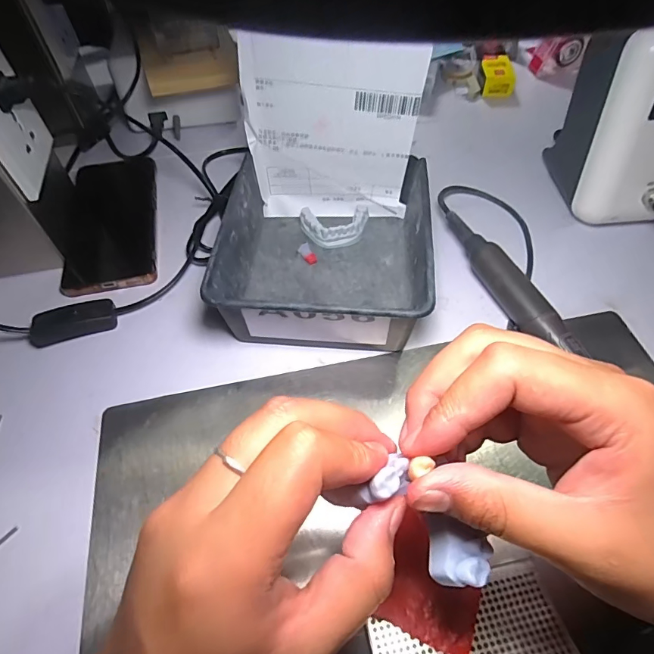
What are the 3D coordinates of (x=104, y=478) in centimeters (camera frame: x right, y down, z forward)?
(-14.4, 9.8, 28.1)

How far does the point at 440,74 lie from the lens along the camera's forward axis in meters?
0.561

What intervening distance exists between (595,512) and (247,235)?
30.5 cm

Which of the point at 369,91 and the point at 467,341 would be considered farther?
the point at 369,91

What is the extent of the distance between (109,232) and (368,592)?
477mm

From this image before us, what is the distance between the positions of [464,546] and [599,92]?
36.3 cm

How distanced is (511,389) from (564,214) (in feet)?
1.059

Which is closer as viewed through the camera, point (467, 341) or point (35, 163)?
point (467, 341)

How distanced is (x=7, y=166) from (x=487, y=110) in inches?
19.72

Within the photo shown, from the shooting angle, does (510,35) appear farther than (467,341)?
Yes

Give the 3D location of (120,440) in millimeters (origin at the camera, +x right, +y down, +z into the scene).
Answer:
(-141, 77, 297)

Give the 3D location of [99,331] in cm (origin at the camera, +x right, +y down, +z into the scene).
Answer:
(-17.9, 0.3, 34.2)

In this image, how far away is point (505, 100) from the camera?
0.534 meters

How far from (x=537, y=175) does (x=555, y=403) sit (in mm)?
372

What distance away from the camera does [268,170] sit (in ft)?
1.301

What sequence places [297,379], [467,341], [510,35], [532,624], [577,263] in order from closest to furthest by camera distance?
1. [467,341]
2. [532,624]
3. [297,379]
4. [577,263]
5. [510,35]

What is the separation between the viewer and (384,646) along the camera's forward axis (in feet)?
0.723

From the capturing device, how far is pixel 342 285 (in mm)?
367

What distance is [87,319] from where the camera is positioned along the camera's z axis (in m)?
0.337

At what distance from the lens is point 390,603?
0.757 ft

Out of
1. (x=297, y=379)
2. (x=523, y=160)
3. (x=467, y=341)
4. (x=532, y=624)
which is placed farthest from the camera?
(x=523, y=160)

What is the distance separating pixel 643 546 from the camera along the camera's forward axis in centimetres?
14.4

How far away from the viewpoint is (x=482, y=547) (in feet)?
0.566
